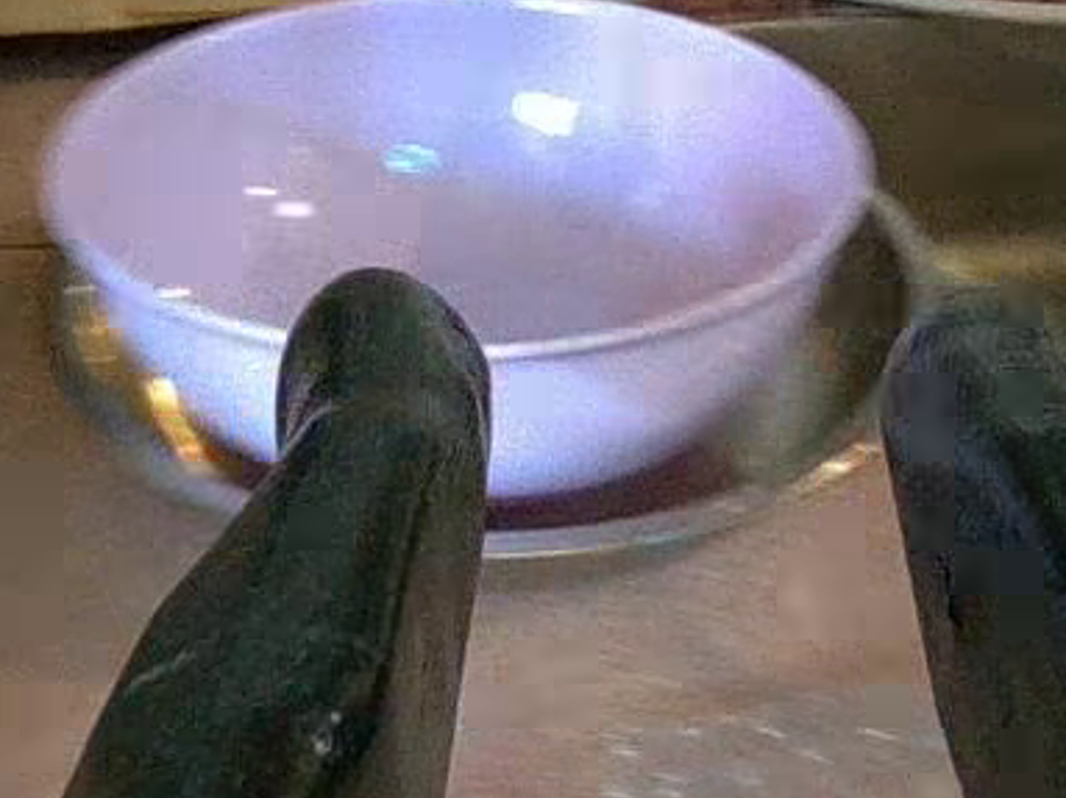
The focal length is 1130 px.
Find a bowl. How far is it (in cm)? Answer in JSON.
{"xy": [633, 190], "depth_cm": 26.2}
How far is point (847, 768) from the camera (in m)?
0.180
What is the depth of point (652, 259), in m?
0.249
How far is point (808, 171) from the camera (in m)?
0.235
